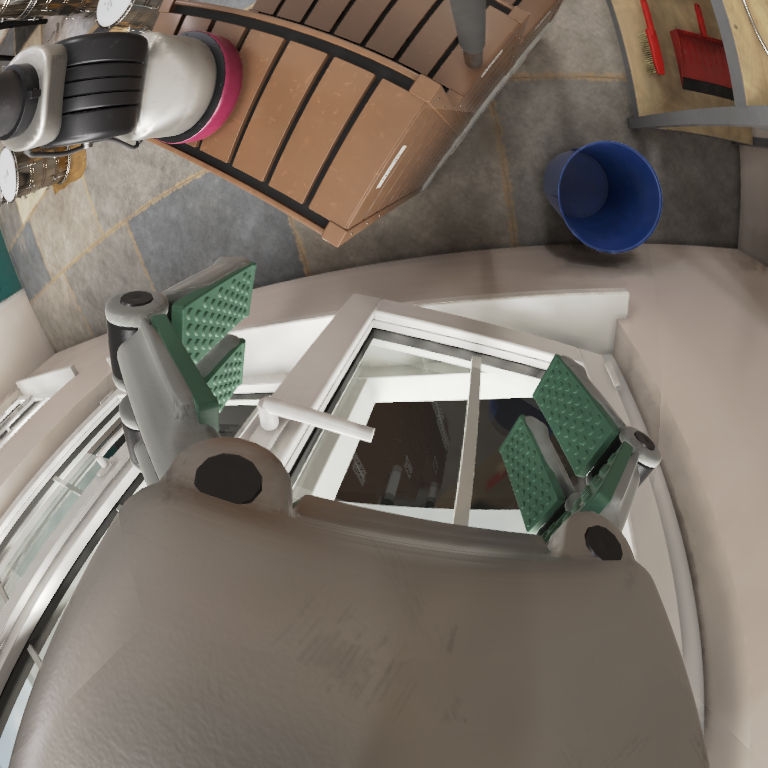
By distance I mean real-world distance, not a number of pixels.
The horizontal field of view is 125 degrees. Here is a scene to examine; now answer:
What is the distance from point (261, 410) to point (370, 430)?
0.119 m

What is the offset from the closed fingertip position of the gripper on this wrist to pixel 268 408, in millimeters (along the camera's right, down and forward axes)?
(-126, 32, 229)

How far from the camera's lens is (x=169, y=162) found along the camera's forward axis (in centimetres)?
122.0

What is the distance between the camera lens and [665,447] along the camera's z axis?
40.3cm

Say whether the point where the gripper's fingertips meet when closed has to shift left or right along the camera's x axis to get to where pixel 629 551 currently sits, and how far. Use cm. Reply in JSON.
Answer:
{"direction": "right", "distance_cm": 3.7}

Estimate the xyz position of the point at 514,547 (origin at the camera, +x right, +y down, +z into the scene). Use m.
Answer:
(0.019, 0.024, 0.045)

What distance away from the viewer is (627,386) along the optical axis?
57.1cm

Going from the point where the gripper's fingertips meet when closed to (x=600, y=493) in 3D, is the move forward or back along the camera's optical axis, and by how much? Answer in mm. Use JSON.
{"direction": "back", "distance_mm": 71}

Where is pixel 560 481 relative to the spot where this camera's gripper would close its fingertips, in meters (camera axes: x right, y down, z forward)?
(0.057, 0.040, -0.021)

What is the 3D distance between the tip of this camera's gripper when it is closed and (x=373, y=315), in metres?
0.539

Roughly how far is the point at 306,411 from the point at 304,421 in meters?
0.011

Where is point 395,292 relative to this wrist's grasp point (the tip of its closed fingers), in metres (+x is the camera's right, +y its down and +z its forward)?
(0.030, -0.260, 0.874)

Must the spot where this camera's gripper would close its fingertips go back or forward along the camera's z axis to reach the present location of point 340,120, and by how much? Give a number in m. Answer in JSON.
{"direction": "forward", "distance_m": 0.222}

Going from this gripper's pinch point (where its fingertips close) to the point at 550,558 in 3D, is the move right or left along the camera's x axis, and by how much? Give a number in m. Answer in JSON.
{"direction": "right", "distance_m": 0.019}

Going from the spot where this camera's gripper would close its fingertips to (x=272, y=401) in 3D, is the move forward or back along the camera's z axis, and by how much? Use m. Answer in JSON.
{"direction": "forward", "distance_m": 0.230}

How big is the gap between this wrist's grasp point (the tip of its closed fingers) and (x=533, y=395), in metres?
0.056

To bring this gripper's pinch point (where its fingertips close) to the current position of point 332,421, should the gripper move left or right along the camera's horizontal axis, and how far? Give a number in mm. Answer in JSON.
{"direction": "left", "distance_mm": 56}

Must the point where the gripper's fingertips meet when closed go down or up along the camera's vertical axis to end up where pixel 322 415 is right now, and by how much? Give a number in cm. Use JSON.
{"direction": "down", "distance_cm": 3.8}

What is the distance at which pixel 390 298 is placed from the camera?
3.182 feet

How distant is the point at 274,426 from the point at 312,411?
5.8 cm
